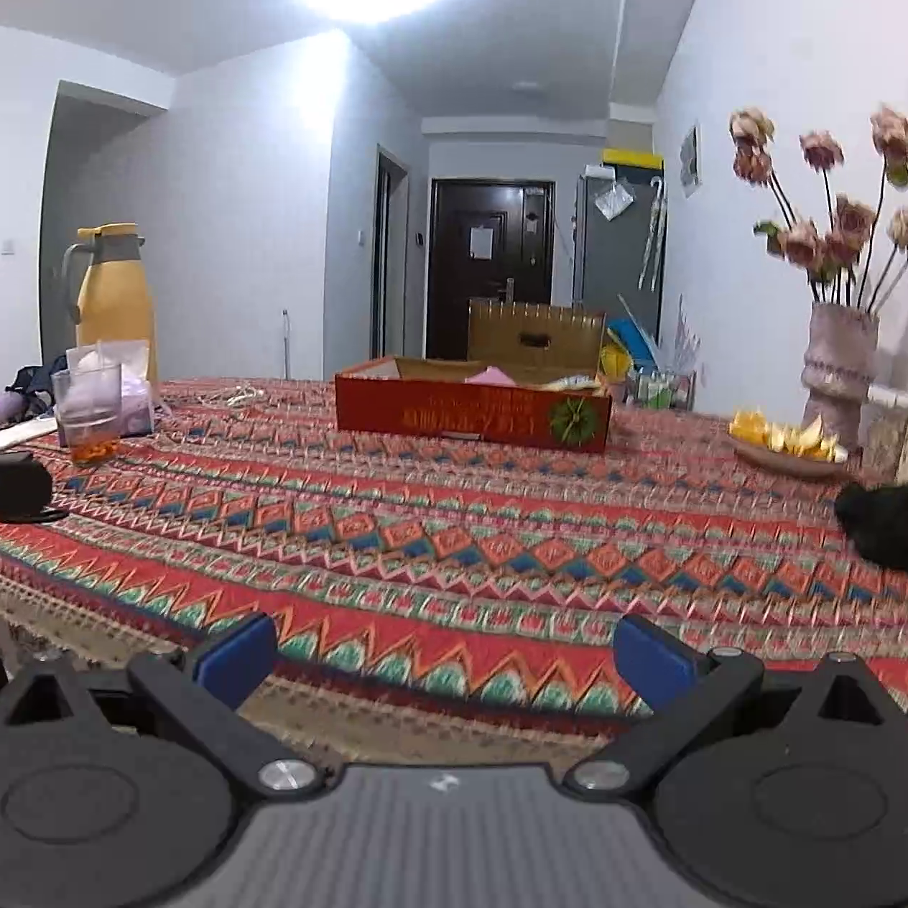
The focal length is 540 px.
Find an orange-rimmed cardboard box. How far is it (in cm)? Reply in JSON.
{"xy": [391, 394], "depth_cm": 61.6}
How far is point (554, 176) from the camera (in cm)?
426.5
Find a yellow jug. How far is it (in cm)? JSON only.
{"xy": [112, 309], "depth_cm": 65.0}
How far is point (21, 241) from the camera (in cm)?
194.8
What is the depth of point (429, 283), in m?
4.891
